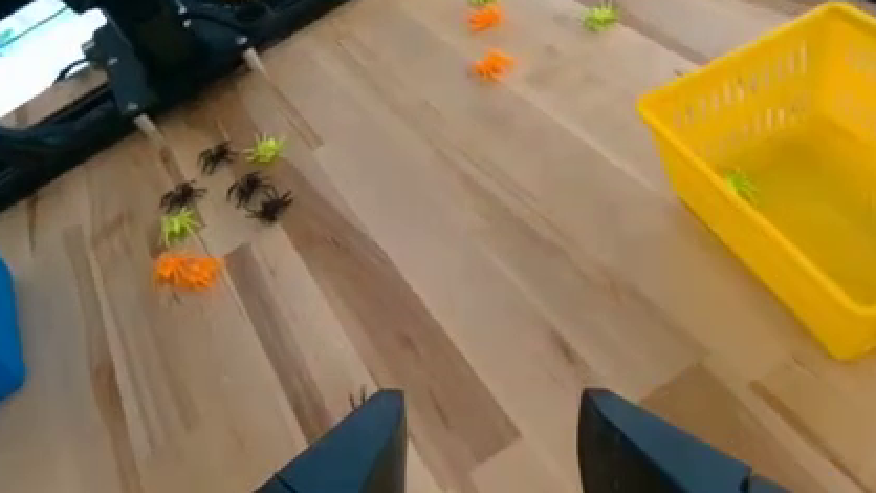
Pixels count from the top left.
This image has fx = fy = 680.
Question: Looking from the camera, on which side of the small black plastic spider at column 279, row 202 would you find the orange spider at column 493, row 66, left or right?
Answer: right

Question: If the small black plastic spider at column 279, row 202 were nudged slightly leftward in the image, would it get farther sideways from the orange spider at column 493, row 66?
Answer: yes

